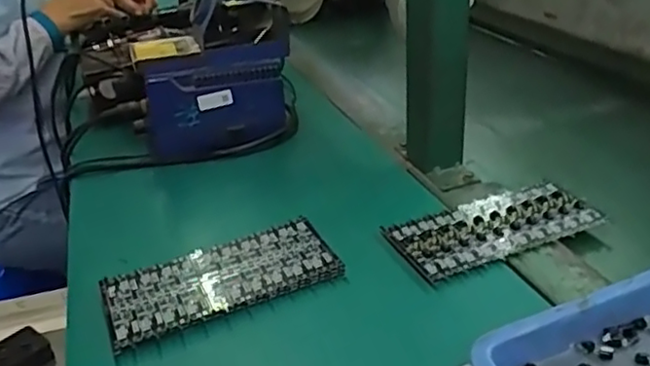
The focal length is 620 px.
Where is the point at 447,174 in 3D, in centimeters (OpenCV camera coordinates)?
(11.3, -0.8, 57.2)

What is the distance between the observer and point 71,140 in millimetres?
734

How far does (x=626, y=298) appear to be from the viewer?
1.236ft

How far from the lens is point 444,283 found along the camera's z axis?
0.435 m

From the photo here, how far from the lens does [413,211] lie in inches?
20.15

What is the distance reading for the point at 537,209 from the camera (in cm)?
50.1

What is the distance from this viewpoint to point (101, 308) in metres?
0.437

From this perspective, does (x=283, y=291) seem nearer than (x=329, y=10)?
Yes

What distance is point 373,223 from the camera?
1.656 feet

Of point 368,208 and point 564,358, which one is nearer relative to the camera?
point 564,358

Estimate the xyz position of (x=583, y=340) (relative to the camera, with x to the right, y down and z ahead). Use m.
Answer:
(0.152, 0.093, 0.366)

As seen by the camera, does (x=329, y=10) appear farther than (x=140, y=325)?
Yes

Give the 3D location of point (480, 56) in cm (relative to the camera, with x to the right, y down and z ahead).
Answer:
(23.1, -18.8, 92.3)

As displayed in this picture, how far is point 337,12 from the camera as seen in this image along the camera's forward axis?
1231 mm

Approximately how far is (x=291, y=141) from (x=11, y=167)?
566 mm

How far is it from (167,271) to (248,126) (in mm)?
233

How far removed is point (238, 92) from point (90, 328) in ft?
1.012

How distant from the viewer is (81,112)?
0.789m

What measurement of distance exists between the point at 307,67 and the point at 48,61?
0.389 meters

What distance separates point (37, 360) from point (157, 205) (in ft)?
0.828

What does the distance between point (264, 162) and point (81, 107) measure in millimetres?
299

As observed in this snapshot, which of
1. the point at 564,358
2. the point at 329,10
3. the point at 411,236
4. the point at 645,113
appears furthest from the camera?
the point at 329,10

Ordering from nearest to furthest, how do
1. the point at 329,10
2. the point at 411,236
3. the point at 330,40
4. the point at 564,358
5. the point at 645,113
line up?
the point at 564,358
the point at 411,236
the point at 645,113
the point at 330,40
the point at 329,10
